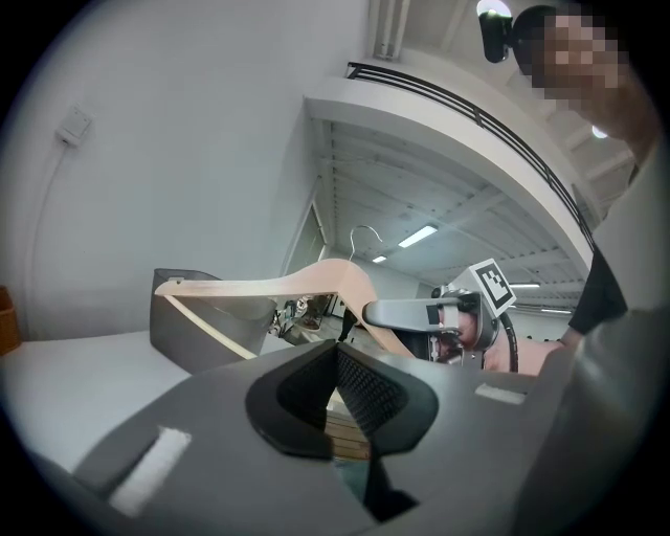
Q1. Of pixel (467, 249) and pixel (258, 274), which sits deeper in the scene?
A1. pixel (467, 249)

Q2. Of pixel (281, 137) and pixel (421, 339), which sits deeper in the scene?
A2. pixel (281, 137)

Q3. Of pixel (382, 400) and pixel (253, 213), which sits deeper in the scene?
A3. pixel (253, 213)

